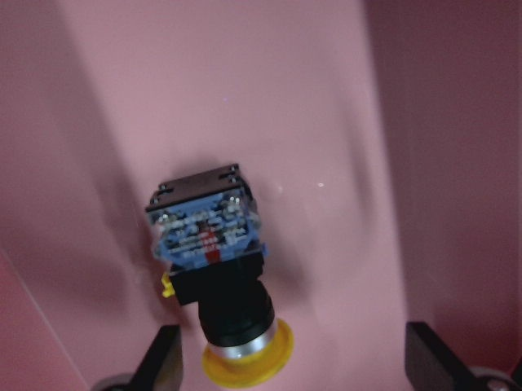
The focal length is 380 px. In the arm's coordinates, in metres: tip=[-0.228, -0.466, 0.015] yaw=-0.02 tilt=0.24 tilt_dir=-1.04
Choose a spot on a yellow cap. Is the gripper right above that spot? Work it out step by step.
Yellow cap: at (253, 370)
Spot straight below the gripper: (290, 333)
Gap right in the picture ≈ -0.018 m
Gap up in the picture ≈ -0.001 m
Picture right, in the arm's axes = (cos(yaw), sin(yaw)) = (cos(-0.02), sin(-0.02)) = (1.000, -0.020)
Picture up, in the arm's axes = (-sin(yaw), cos(yaw)) = (0.020, 1.000)
Move = gap right · picture right + gap up · picture up = -0.018 · (1.000, -0.020) + (-0.001) · (0.020, 1.000) = (-0.018, -0.001) m
Target = tip + move = (-0.228, -0.466) + (-0.018, -0.001) = (-0.246, -0.467) m
Distance to move = √((-0.018)² + (-0.001)²) = 0.018 m
Lined up (within 0.02 m)? 0.018 < 0.02, so yes
